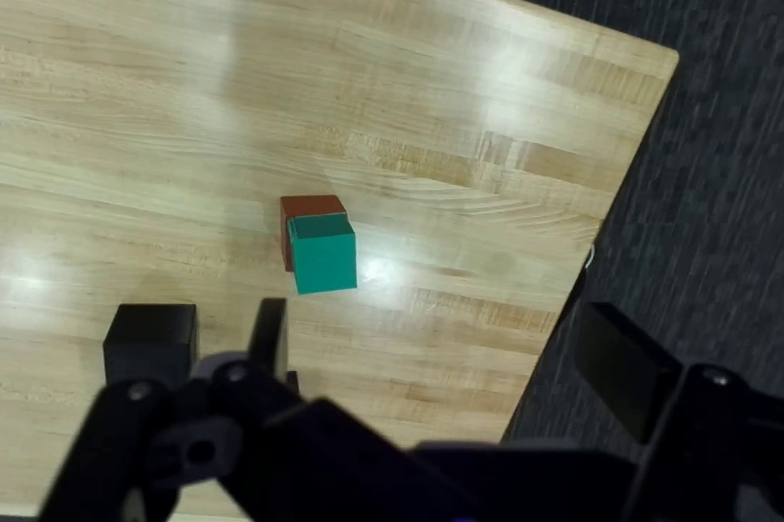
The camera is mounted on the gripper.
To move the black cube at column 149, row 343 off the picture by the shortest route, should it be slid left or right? left
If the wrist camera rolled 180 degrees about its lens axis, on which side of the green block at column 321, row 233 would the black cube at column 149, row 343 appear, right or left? right
